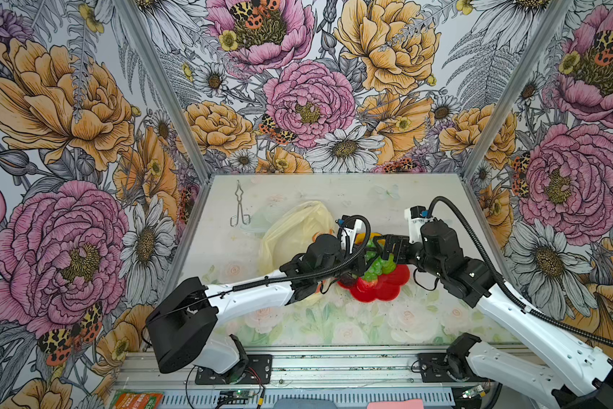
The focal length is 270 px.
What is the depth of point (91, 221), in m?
0.665
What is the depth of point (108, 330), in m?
0.717
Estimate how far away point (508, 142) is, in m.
1.012
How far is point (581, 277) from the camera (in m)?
0.729
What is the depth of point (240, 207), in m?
1.119
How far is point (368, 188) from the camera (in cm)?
119.9
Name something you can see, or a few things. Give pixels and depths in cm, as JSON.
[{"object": "small circuit board", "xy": [235, 394], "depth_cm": 71.9}, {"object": "metal tongs", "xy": [238, 192], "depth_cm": 117.9}]
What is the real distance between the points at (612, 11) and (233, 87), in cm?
105.0
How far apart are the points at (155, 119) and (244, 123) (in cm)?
30.1
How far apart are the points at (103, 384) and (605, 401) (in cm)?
102.4
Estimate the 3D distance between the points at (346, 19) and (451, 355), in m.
0.966
